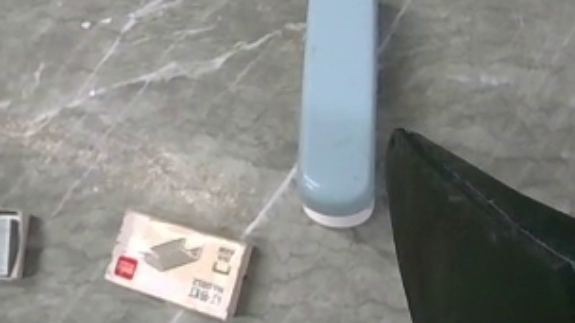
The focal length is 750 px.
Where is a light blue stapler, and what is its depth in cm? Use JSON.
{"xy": [339, 95], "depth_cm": 28.3}
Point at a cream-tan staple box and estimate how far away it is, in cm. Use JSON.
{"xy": [180, 263], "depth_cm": 30.4}
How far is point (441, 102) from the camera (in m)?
0.319
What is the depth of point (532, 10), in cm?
32.4
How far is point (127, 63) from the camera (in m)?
0.357
